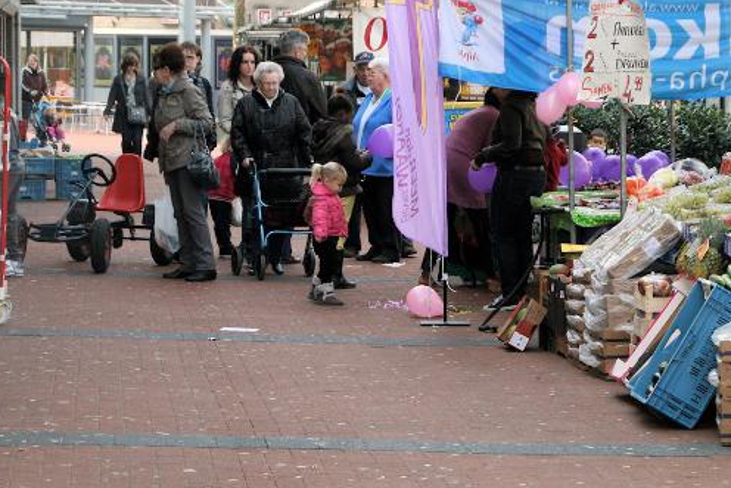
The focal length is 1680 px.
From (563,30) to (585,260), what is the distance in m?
2.33

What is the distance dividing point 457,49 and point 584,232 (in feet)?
5.70

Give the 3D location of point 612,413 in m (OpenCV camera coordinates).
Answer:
(1.38, 0.95, 9.36)

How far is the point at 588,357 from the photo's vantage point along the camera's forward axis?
10.7m

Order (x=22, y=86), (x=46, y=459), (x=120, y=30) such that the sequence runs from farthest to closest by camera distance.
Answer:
(x=120, y=30), (x=22, y=86), (x=46, y=459)

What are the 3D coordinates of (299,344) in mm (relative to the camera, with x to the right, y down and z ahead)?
(-454, 695, 11659)

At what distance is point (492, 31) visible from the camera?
12201mm

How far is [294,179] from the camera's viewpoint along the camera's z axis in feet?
49.2

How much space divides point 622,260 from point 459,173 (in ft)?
13.8

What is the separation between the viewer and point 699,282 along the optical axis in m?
9.14

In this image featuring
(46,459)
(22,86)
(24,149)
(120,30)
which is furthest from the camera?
(120,30)

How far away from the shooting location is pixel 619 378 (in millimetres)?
10064

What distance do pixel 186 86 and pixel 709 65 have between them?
4.86 meters

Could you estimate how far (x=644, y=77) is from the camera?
11116 millimetres

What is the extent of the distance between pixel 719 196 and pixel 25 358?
15.2ft

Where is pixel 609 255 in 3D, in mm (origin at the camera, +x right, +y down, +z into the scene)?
(1562, 76, 10704)

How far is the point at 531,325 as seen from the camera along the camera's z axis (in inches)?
455

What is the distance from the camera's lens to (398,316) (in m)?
13.3

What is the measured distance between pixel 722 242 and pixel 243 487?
3.64 m

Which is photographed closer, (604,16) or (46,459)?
(46,459)

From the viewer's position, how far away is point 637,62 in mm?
11126

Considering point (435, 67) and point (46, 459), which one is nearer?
point (46, 459)

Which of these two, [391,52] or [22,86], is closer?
[391,52]
